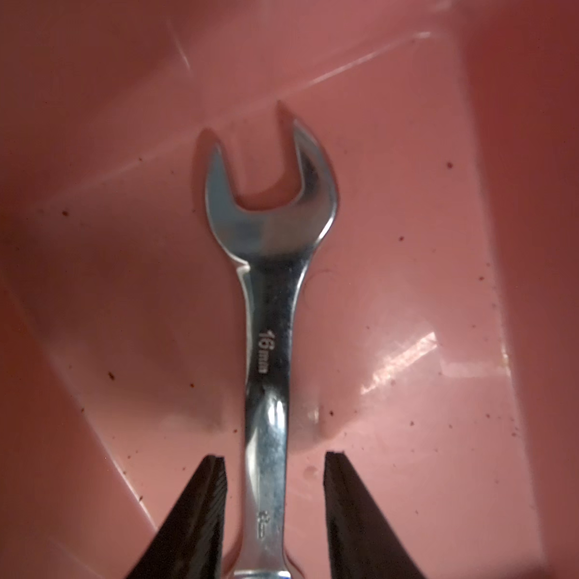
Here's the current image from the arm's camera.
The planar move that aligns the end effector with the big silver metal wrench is 2 mm left and 59 mm up.
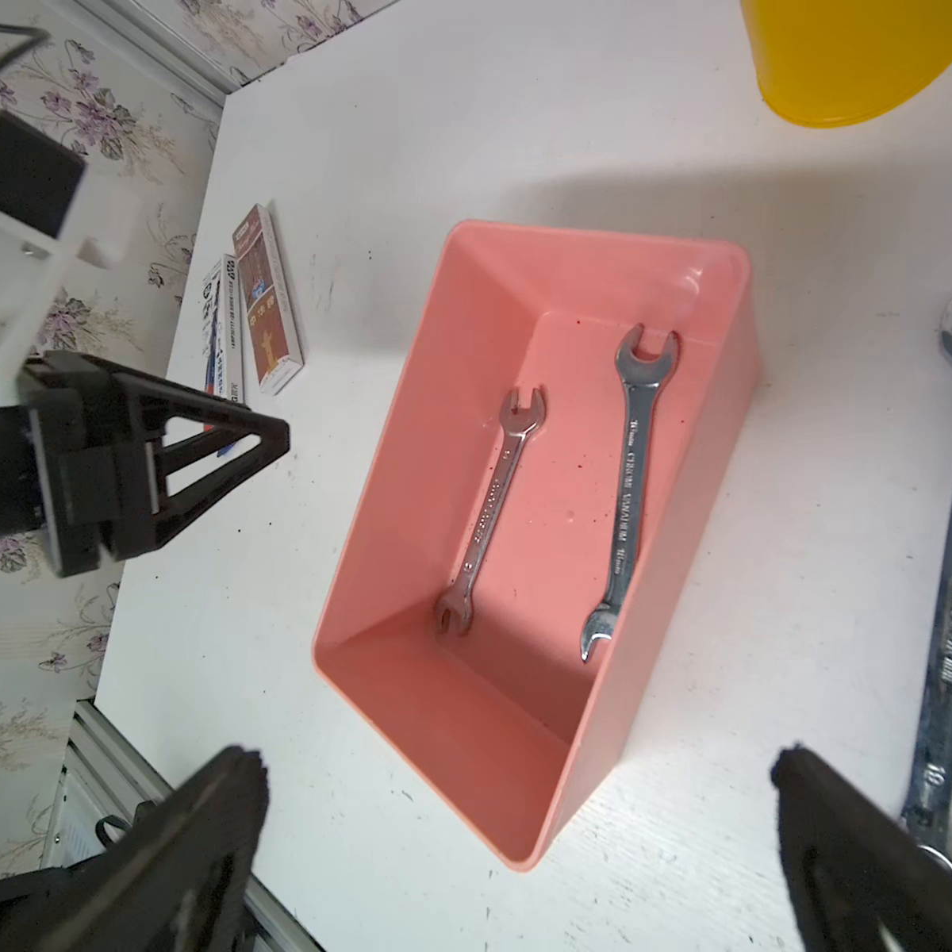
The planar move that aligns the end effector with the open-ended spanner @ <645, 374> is 76 mm right and 4 mm up.
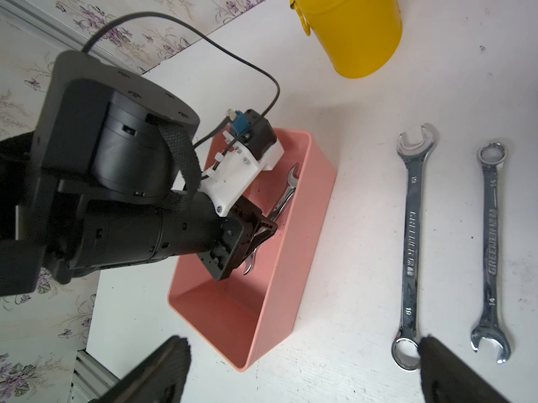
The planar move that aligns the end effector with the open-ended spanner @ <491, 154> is 183 mm right and 33 mm up.
